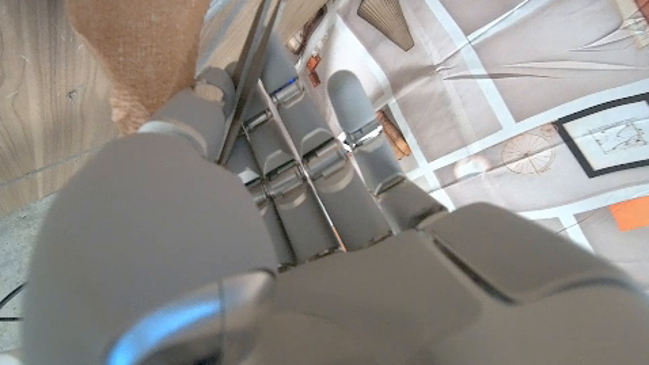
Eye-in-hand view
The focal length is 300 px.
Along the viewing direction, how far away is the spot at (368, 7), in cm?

57.4 cm.

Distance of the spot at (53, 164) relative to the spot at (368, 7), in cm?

64.9 cm.

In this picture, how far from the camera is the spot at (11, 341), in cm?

55.6 cm.

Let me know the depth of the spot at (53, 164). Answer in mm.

499 mm.

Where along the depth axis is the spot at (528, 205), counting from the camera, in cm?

57.3 cm.

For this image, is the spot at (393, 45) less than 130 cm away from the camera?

Yep.

